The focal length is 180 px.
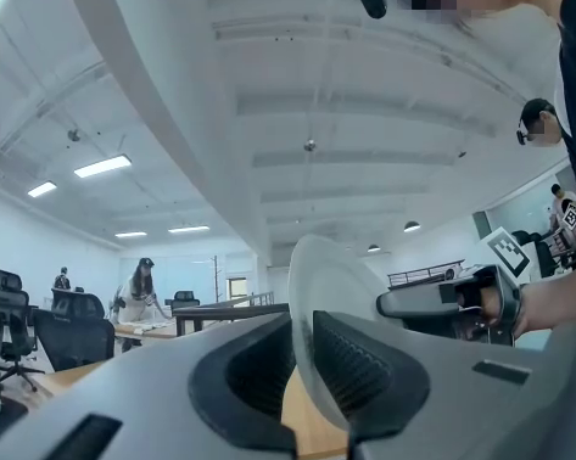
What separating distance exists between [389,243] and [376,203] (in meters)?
2.276

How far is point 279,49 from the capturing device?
181.1 cm

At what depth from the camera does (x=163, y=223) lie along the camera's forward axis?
619.1cm

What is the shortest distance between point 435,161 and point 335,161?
3.164m

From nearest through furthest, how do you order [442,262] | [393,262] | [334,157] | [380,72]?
[380,72] → [334,157] → [442,262] → [393,262]

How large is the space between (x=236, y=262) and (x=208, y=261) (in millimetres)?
1128

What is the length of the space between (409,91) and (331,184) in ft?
10.565

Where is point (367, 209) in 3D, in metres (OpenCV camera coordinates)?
(3.071, -0.769, 6.754)

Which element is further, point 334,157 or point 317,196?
point 317,196

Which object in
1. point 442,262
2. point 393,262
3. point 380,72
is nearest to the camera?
point 380,72

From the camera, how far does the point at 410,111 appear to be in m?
2.730

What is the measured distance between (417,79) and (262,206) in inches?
201.71

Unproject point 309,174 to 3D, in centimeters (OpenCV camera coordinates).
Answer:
(56.1, -144.8, 465.6)

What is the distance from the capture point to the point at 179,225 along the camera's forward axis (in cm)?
624.6

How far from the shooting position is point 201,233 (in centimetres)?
659.0

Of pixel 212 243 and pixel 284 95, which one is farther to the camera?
pixel 212 243

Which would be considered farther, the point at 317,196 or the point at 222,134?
the point at 317,196

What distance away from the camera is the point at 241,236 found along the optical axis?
401.8 cm

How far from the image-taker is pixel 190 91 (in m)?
1.220

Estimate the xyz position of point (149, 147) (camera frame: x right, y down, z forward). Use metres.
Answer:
(-2.905, -1.650, 3.173)

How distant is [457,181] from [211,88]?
6756 mm

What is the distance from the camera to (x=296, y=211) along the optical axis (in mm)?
6489

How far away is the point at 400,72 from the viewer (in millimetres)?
2028
